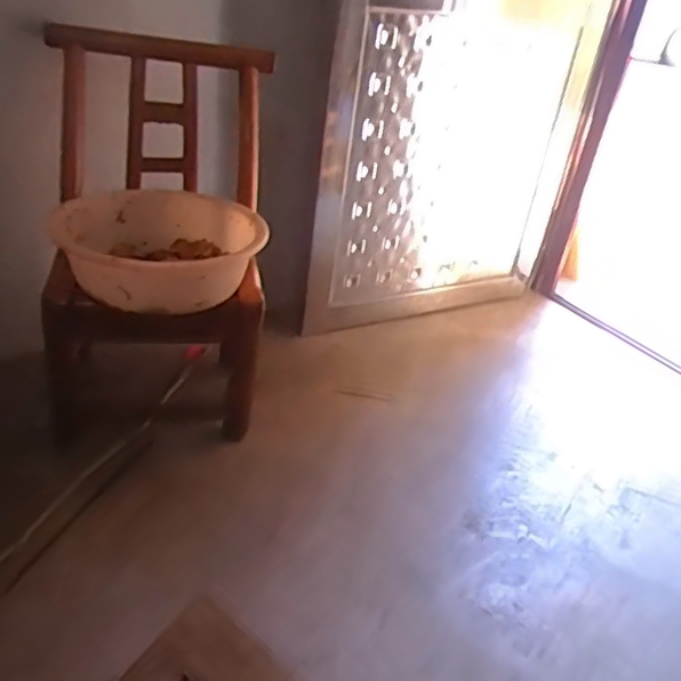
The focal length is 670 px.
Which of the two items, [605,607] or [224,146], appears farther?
[224,146]

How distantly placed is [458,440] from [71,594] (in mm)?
831

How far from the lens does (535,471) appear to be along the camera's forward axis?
4.658 ft

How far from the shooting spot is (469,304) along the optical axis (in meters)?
1.974

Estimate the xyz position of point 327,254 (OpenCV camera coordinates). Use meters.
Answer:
(-0.033, -0.217, 1.688)

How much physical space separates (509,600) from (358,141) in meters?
1.030

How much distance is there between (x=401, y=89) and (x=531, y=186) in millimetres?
568

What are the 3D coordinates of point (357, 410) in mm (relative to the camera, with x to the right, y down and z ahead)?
(38, 162, 1542)

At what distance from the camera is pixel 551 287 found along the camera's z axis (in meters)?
2.129

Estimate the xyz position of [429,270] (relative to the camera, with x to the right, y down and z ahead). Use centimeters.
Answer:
(24.7, -19.6, 187.1)

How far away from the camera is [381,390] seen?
5.273 ft

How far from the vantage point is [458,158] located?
174.4 cm

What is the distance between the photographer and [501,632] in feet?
3.489

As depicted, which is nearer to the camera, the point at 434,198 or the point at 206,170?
the point at 206,170

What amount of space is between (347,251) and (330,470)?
60.3cm

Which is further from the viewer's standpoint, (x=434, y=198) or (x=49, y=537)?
(x=434, y=198)

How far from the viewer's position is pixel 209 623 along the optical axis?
2.492 feet

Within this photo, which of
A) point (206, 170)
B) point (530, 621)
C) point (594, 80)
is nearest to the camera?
point (530, 621)

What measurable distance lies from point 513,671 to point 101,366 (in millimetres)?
922

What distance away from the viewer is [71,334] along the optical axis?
1.228 metres

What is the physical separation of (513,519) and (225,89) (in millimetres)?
1017

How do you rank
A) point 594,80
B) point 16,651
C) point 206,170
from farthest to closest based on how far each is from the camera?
point 594,80 > point 206,170 > point 16,651

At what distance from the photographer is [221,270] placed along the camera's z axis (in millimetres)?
1085
